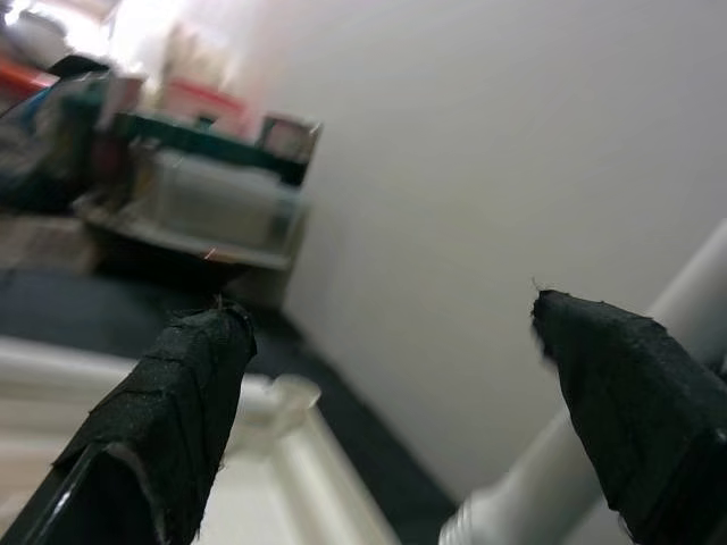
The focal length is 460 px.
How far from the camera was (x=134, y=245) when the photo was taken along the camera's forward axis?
32.17 inches

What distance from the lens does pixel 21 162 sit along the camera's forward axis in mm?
894

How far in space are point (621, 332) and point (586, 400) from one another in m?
0.016

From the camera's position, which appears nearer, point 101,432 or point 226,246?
point 101,432

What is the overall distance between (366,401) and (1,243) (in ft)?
2.567

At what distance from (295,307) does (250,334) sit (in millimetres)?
789

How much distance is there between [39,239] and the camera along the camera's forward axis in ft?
2.994

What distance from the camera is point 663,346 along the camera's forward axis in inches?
2.86

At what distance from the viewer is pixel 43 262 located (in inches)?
36.29

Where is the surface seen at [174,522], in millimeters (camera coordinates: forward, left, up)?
(69, 29, -37)

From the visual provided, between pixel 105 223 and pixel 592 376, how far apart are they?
2.929ft

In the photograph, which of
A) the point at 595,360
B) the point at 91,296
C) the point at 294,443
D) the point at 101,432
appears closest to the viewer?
the point at 101,432

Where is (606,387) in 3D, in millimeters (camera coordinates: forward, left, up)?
(79, -42, -20)

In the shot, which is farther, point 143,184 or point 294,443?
point 143,184

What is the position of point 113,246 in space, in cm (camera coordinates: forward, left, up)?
(82.3, 45.2, 4.9)

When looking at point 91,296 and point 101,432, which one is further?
point 91,296

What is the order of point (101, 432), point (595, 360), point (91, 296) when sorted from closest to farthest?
1. point (101, 432)
2. point (595, 360)
3. point (91, 296)

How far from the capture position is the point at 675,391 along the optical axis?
0.066 meters

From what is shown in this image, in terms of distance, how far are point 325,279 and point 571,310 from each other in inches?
29.55

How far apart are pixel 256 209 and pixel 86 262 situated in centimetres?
36.1

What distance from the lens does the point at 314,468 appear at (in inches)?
17.15

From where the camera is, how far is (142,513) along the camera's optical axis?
63 millimetres

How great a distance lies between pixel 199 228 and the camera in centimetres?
84.1
